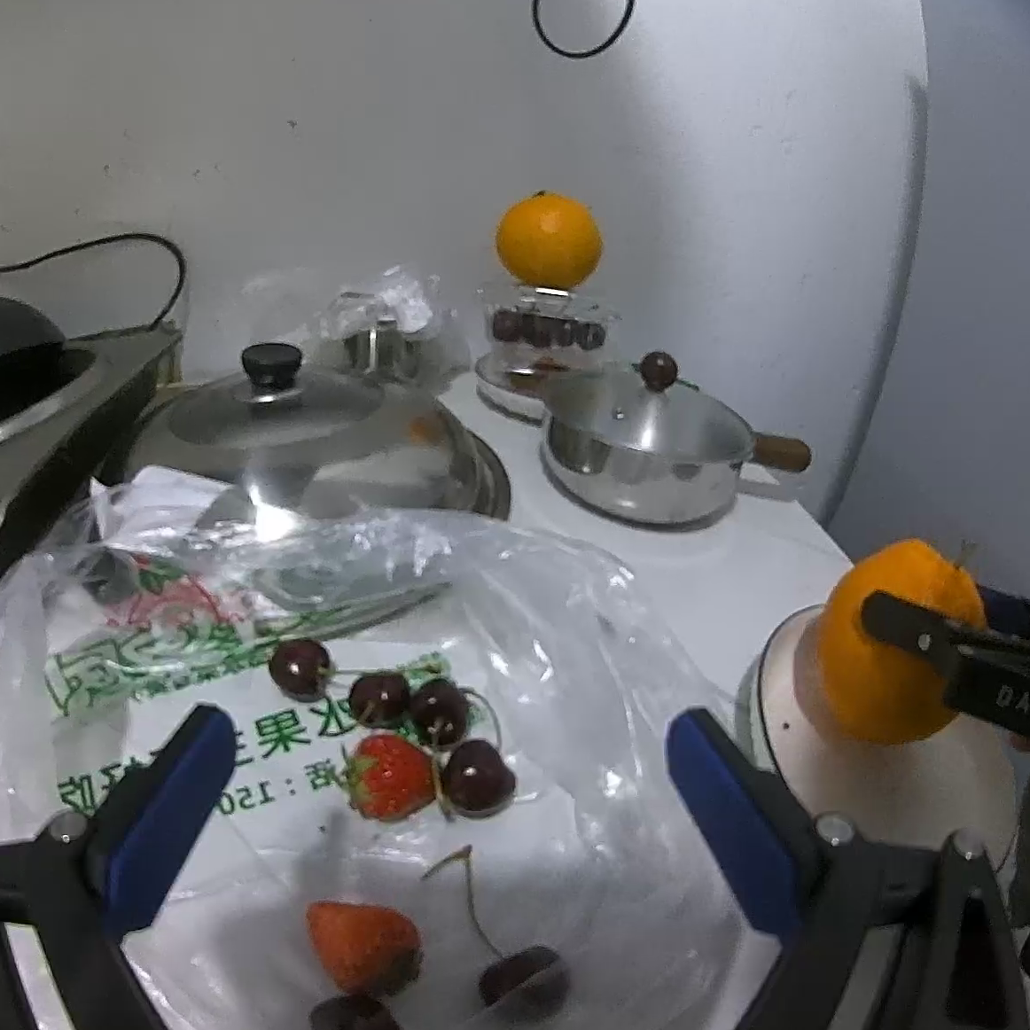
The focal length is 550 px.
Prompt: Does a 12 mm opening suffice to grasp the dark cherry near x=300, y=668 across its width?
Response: No

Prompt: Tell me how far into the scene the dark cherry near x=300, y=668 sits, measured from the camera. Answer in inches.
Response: 9.2 in

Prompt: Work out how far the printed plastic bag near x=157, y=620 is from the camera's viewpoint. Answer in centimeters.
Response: 24.2 cm

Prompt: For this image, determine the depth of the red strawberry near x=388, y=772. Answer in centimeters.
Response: 18.6 cm

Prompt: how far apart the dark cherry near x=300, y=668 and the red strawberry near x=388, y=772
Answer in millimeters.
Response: 72 mm

